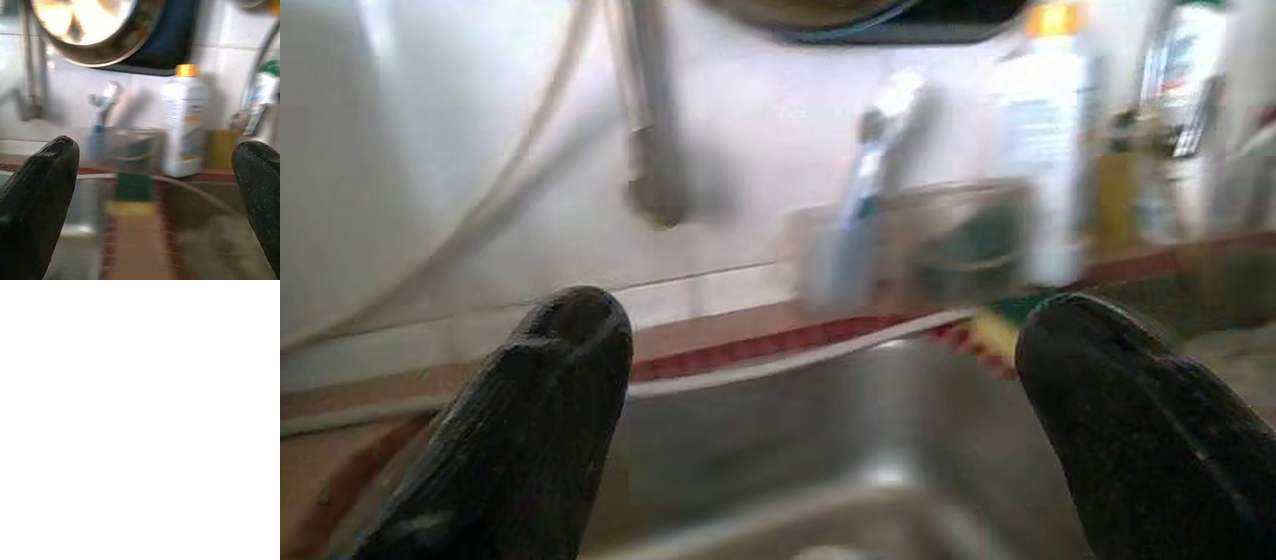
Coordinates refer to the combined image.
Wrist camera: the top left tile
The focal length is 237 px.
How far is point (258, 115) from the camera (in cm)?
47.5
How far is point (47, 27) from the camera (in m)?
0.445
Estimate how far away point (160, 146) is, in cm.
47.4
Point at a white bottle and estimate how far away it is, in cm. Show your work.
Pixel: (185, 122)
Endpoints: (185, 176), (186, 64)
Size in the image = √((186 - 185)² + (176 - 64)²) = 112 px
Actual size ≈ 22.3 cm
Depth = focal length · actual size / size in the image = 237 · 22.3 / 112 = 47.2 cm
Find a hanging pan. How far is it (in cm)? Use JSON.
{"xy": [95, 26], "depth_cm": 42.5}
